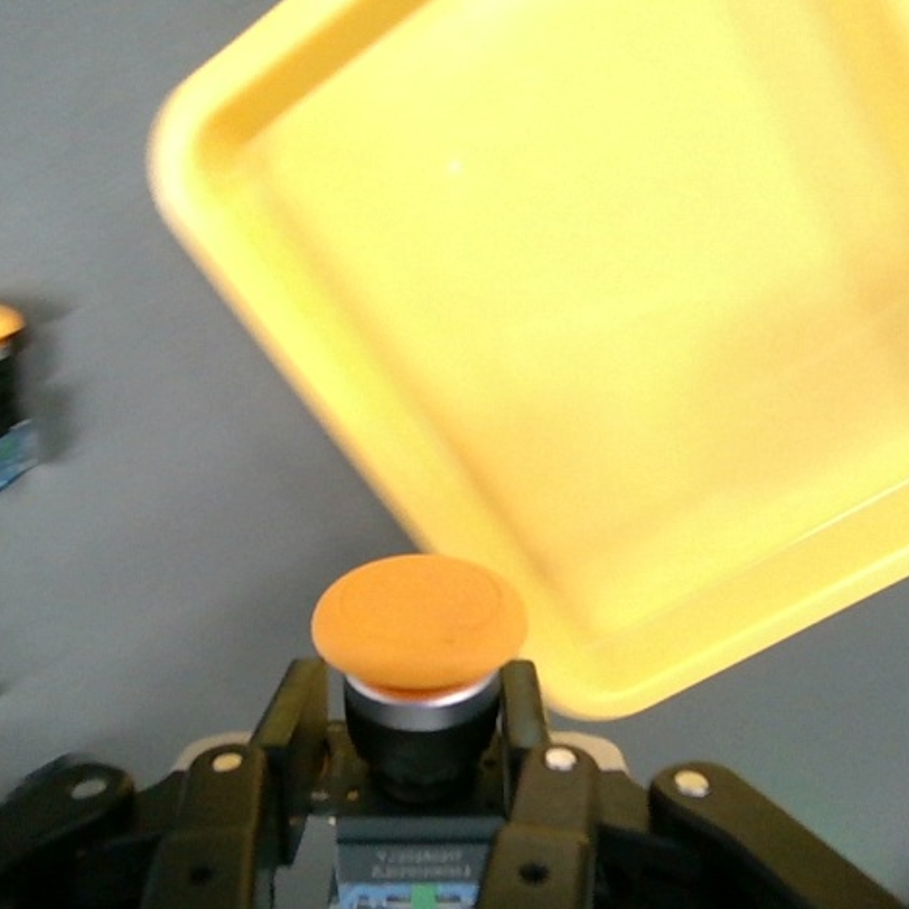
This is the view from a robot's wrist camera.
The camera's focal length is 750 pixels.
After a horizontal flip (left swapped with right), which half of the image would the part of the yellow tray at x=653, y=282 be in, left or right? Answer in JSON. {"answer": "left"}
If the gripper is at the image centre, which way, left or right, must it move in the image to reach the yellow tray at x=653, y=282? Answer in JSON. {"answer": "right"}
